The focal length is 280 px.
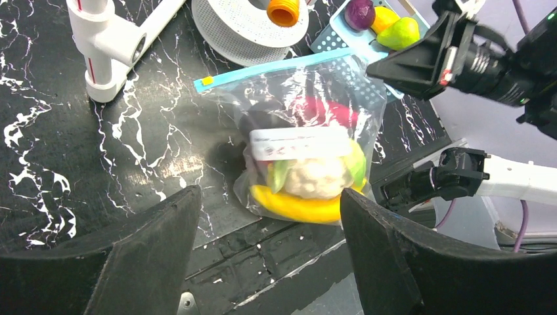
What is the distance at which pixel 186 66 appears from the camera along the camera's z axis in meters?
0.452

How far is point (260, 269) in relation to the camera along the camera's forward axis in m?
0.422

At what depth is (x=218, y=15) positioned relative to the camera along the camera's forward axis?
0.426 m

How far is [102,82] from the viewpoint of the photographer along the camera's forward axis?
0.332 m

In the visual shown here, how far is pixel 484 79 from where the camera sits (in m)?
0.352

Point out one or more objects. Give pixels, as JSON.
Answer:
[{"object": "red fruit", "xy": [322, 110]}]

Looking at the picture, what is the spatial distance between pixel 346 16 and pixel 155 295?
0.711m

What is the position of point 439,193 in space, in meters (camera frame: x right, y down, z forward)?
(0.324, 0.065, 0.551)

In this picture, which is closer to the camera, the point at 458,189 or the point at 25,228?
the point at 25,228

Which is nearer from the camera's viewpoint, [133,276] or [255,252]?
[133,276]

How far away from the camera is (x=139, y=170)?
37.8 centimetres

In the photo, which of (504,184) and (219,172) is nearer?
(219,172)

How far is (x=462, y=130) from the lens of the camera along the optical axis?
779 millimetres

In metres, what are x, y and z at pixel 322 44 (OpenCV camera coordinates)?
(0.100, -0.235, 0.573)

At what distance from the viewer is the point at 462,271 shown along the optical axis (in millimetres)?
55

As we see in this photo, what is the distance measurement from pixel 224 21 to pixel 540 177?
0.569 metres

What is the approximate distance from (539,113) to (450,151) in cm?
20.0

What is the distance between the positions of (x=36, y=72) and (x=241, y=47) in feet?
0.918
